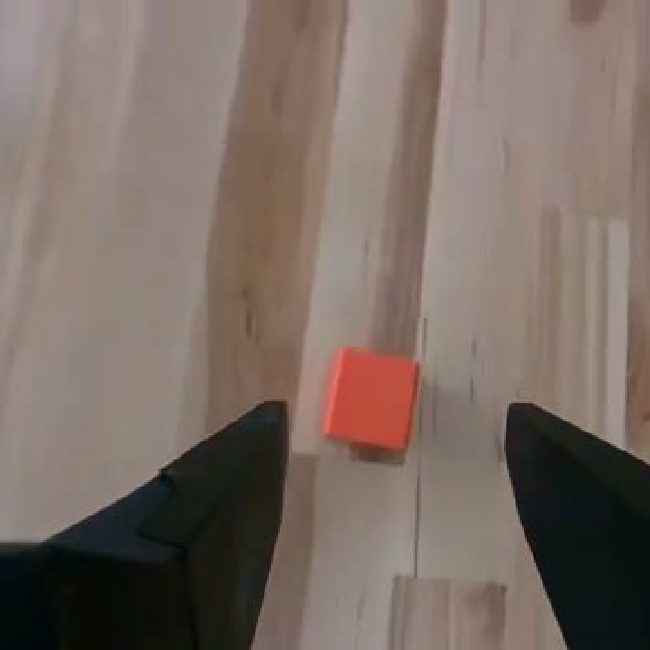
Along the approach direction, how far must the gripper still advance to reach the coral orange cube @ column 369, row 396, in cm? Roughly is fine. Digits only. 9
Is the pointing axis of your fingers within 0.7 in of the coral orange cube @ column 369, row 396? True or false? false
